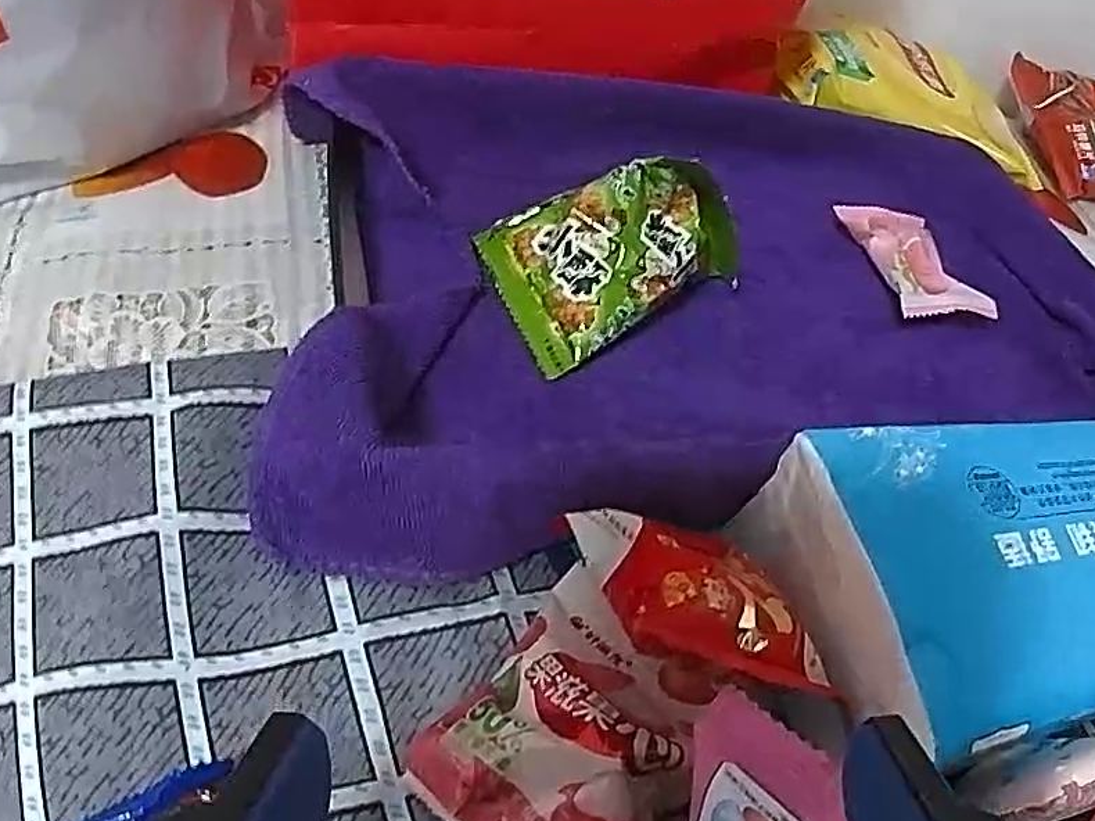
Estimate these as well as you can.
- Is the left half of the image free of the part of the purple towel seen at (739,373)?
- Yes.
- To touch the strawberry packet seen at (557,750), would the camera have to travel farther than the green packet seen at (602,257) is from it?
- No.
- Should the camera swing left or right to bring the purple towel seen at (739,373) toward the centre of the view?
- Right.
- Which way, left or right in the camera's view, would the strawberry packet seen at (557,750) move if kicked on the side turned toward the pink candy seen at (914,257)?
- Left.
